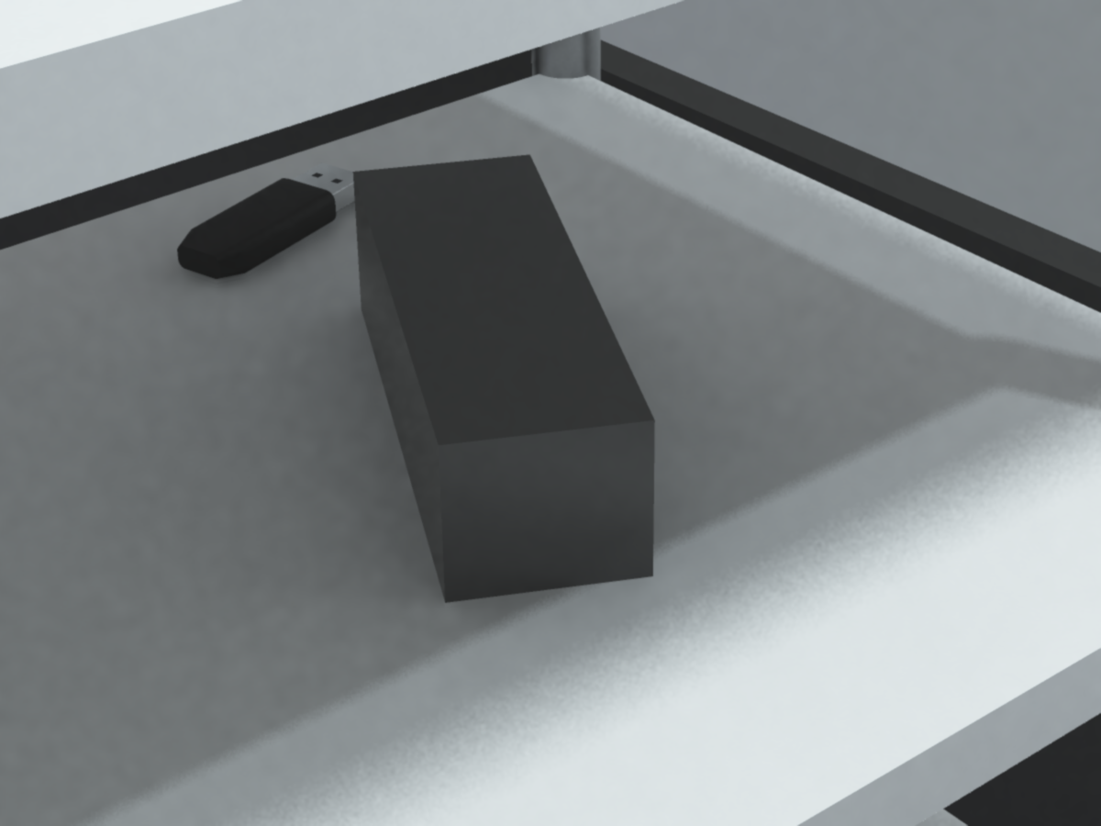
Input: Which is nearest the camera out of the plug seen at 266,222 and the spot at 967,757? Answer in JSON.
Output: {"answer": "spot at 967,757"}
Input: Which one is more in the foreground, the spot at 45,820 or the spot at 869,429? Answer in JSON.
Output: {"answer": "spot at 45,820"}
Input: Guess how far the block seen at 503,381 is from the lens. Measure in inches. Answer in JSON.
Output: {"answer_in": 15.1}
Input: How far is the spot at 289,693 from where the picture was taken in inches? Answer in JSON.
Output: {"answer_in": 14.3}
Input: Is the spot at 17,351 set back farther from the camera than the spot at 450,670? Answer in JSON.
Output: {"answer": true}
